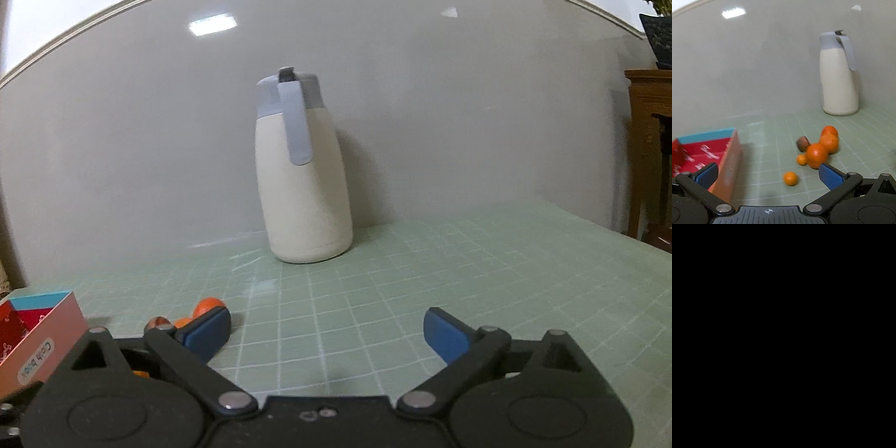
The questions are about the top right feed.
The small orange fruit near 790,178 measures 0.9 inches across.
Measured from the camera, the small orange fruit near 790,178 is 8.6 inches away.
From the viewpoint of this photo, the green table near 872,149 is 10.0 inches away.
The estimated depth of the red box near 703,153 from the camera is 14.1 inches.
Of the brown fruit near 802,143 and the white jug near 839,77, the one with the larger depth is the white jug.
